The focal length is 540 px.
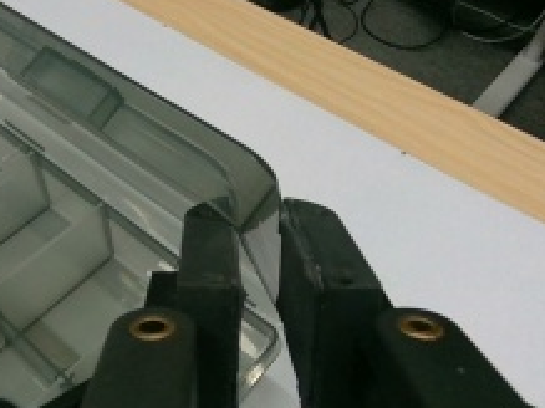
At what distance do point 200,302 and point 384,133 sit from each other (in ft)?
1.072

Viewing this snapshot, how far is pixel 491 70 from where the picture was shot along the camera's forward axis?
5.050ft

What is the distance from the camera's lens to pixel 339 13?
164.3 centimetres

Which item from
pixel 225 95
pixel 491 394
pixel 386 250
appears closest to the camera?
pixel 491 394

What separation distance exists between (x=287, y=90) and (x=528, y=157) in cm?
16.9

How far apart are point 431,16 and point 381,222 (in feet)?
5.094

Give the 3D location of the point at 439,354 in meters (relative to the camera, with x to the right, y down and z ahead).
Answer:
(0.020, 0.018, 0.067)

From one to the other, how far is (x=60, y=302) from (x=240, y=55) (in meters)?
0.252

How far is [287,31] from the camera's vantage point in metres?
0.452

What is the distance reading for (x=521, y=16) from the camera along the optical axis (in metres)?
1.700

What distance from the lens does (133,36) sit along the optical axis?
1.274ft

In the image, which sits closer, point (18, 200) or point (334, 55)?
point (18, 200)

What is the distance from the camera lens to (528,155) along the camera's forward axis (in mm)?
389

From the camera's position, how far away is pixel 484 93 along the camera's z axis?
56.30 inches

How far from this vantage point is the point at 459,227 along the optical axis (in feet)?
1.007

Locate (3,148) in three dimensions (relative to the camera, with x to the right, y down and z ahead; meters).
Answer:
(-0.135, -0.028, 0.257)

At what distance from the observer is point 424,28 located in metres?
1.636

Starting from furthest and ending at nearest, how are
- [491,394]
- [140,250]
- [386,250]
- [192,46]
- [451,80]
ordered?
[451,80] > [192,46] > [386,250] > [140,250] > [491,394]

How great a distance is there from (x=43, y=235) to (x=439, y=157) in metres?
0.255

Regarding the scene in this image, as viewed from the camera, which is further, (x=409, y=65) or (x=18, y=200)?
(x=409, y=65)

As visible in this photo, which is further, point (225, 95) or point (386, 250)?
point (225, 95)

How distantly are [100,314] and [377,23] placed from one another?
1.552 m

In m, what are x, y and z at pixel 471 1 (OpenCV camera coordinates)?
(0.604, -0.623, 1.745)
